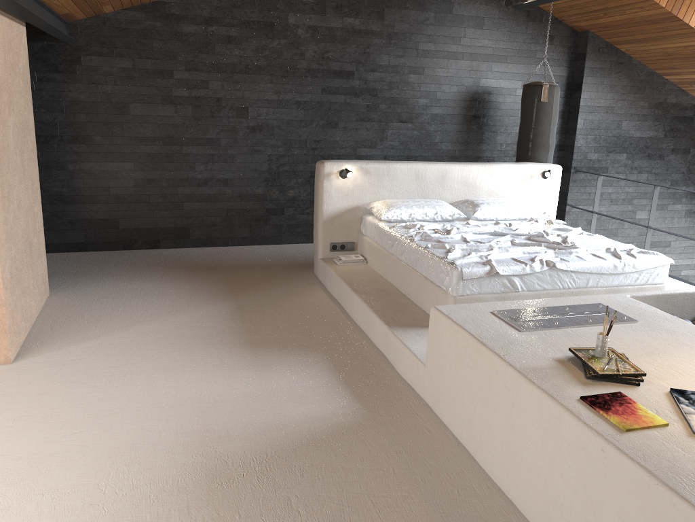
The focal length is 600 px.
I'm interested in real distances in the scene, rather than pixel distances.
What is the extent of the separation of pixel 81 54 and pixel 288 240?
9.47 ft

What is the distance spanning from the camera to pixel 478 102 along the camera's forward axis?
7.45 m

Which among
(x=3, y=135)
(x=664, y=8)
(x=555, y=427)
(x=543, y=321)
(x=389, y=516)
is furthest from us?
(x=664, y=8)

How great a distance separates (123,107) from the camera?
6.19 meters

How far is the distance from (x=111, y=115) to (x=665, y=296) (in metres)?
5.30

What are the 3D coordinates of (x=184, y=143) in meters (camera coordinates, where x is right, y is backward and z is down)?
(-1.75, -6.47, -1.25)

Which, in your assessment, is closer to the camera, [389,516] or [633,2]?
[389,516]

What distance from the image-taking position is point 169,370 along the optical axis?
3748mm

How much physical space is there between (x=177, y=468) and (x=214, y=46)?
4821 mm

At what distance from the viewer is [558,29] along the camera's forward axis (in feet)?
24.7

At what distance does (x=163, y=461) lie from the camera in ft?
9.22

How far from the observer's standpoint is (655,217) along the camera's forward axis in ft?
27.8

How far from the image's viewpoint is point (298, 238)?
7.15 metres

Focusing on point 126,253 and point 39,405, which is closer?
point 39,405

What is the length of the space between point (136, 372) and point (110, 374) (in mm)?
152

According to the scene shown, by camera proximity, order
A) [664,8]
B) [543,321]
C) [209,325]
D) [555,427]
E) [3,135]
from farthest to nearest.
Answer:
[664,8], [209,325], [3,135], [543,321], [555,427]

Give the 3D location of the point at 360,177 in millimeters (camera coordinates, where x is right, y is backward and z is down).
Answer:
(125, -5665, -777)

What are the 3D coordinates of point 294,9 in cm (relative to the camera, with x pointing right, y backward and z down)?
(-57, -648, -269)

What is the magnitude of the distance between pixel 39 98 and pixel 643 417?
5.96 metres

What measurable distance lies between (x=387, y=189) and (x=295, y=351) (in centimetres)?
224

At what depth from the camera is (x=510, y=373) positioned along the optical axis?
2600 millimetres

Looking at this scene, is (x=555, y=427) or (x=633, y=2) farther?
(x=633, y=2)

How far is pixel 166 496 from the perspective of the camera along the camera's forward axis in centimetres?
257
